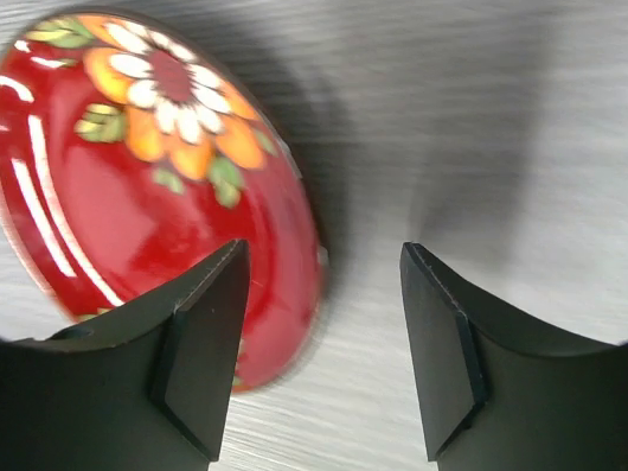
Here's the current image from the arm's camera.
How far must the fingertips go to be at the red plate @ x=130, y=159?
About 85 mm
